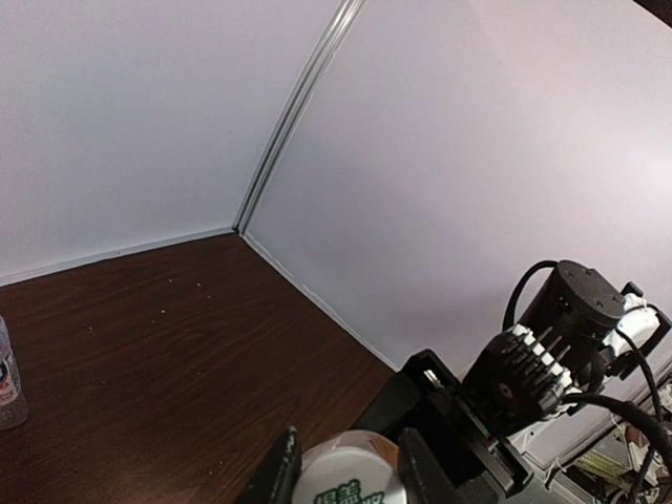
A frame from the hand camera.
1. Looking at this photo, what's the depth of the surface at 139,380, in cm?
Approximately 42.5 centimetres.
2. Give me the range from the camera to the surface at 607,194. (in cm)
Approximately 52.5 centimetres.
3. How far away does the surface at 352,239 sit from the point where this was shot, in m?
Approximately 0.788 metres.
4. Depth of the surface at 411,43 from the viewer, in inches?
Approximately 25.1 inches.
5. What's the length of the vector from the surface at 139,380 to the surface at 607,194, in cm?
Approximately 83.9 centimetres.
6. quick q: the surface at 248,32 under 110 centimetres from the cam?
Yes.
